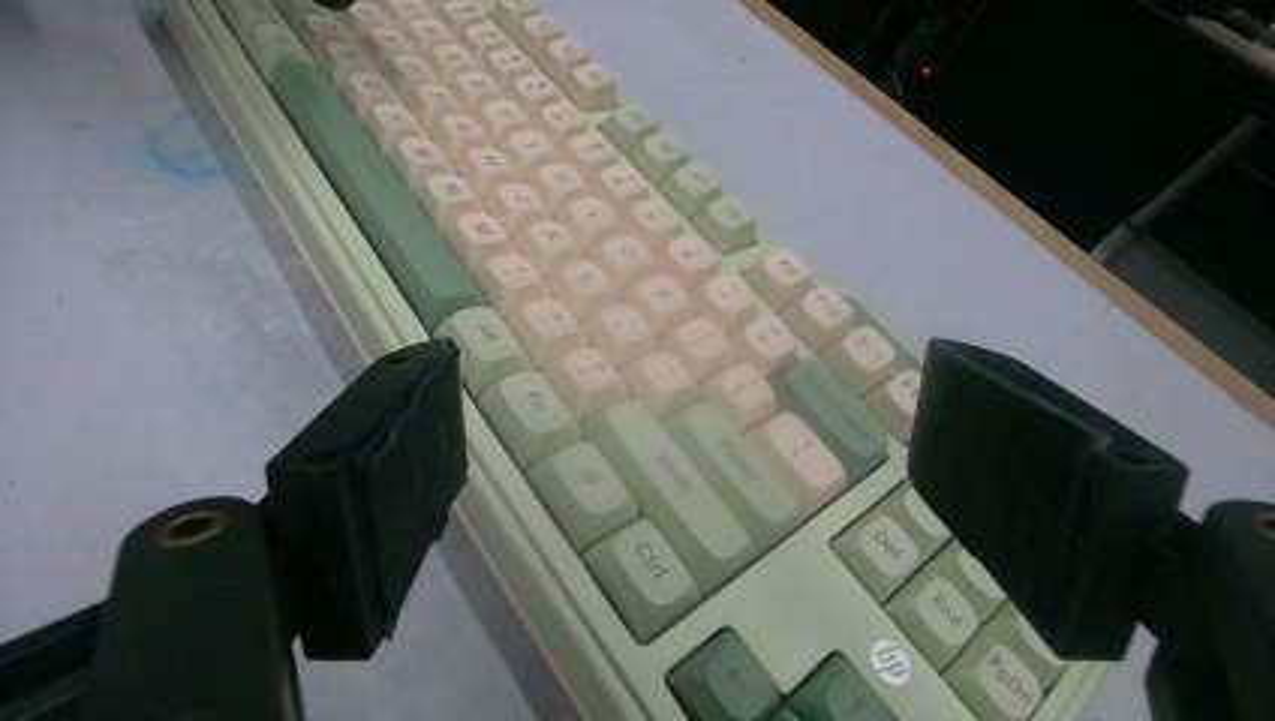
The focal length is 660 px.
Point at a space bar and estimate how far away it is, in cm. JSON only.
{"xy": [422, 262], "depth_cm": 17.7}
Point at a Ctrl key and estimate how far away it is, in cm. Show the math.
Location: (639, 572)
Opposite edges: (615, 535), (672, 620)
Size in the image = √((672 - 615)² + (620 - 535)²) = 102 px
True size ≈ 2.1 cm
Distance = focal length · true size / size in the image = 660 · 2.1 / 102 = 13.6 cm
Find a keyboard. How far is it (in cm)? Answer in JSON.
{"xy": [741, 581], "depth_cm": 15.2}
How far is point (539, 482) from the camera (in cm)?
15.2
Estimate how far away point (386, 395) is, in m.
0.08
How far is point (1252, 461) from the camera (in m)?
0.32
